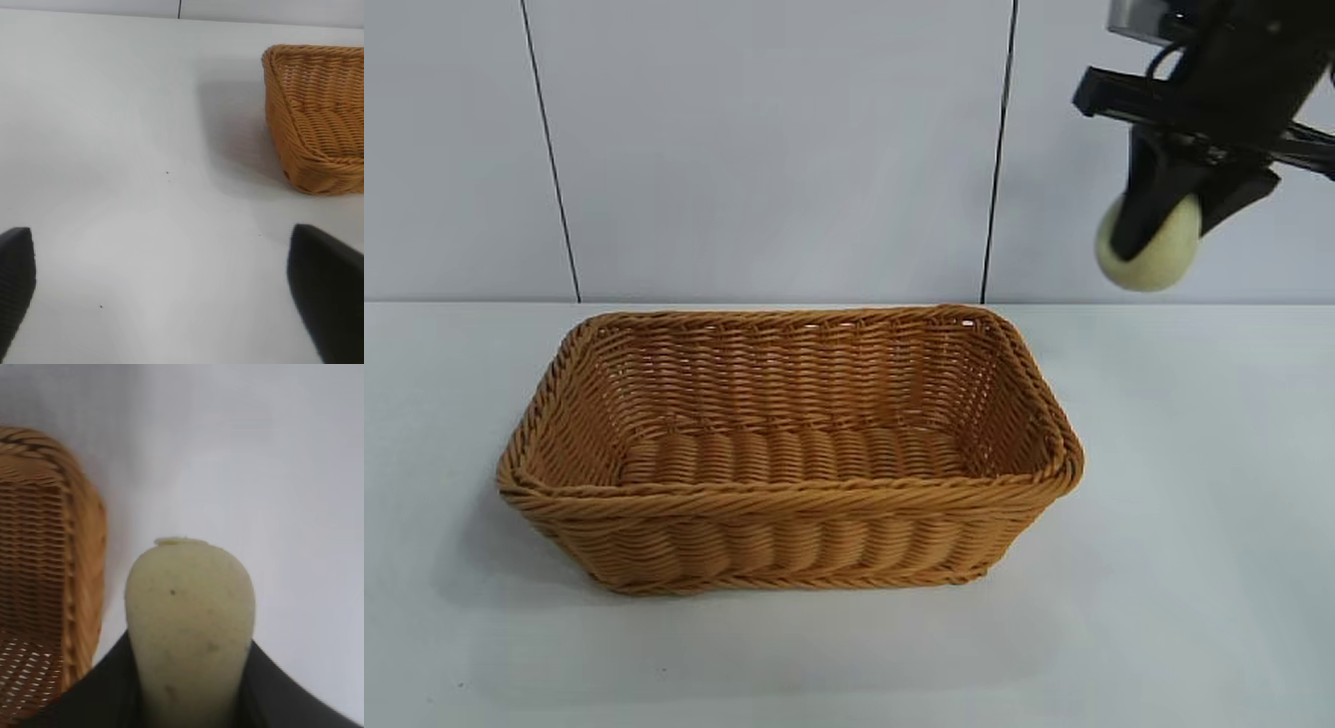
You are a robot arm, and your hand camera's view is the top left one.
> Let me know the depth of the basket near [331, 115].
Roughly 51.8 centimeters
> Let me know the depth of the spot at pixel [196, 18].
Roughly 66.8 centimeters
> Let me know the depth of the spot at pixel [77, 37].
Roughly 59.7 centimeters
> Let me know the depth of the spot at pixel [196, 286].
Roughly 36.8 centimeters
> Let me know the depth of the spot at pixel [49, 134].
Roughly 47.0 centimeters
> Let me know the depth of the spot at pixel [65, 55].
Roughly 56.8 centimeters
